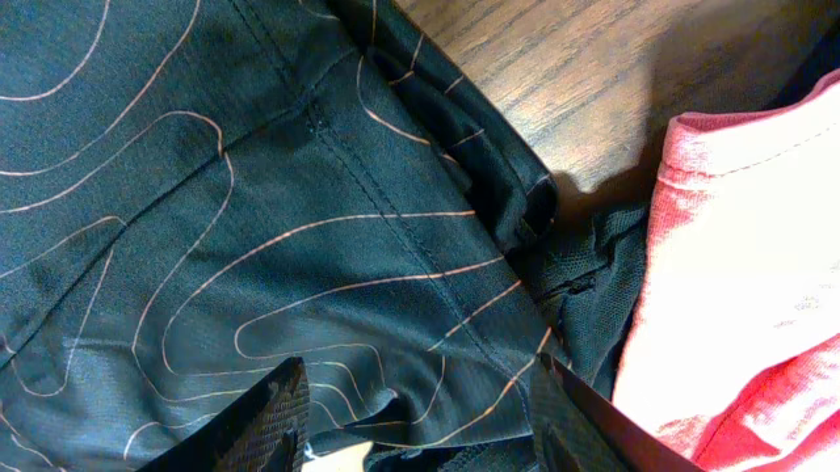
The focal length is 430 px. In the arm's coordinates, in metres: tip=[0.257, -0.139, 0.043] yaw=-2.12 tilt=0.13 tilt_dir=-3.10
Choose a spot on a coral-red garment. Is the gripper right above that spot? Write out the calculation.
Coral-red garment: at (727, 384)
Spot straight below the gripper: (407, 279)
Gap right in the image: about 0.129 m
Gap up in the image: about -0.059 m
Image right, in the arm's axes = (cos(yaw), sin(yaw)) = (cos(-2.12), sin(-2.12)) = (-0.522, -0.853)
Image up, in the arm's axes = (-sin(yaw), cos(yaw)) = (0.853, -0.522)
Move = gap right * image right + gap up * image up = 0.129 * (-0.522, -0.853) + (-0.059) * (0.853, -0.522) = (-0.118, -0.079) m
Target = tip + move = (0.257, -0.139) + (-0.118, -0.079) = (0.139, -0.218) m
Distance to move = sqrt((-0.118)^2 + (-0.079)^2) = 0.142 m
Lined up (within 0.02 m)? 0.142 >= 0.02, so no
